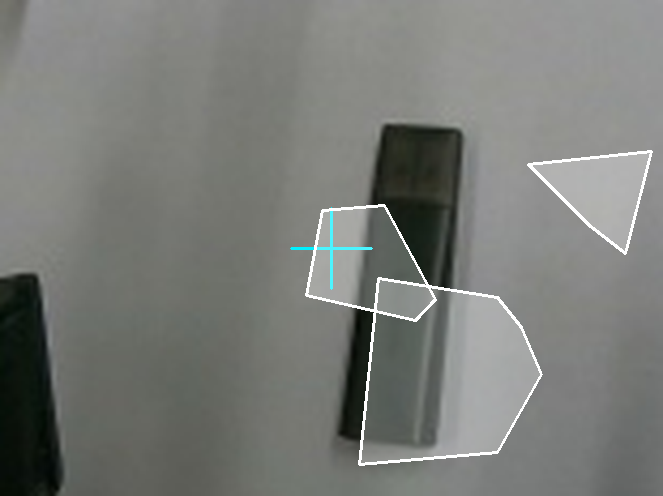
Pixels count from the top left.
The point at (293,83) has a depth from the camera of 19.5 centimetres.
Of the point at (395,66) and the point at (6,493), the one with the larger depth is the point at (395,66).
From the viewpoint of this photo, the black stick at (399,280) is 17.4 centimetres away.
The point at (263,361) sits 18.4 centimetres from the camera.
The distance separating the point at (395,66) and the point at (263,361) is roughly 6.5 centimetres.
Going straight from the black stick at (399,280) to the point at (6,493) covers 10.1 centimetres.
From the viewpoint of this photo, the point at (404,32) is 19.1 centimetres away.
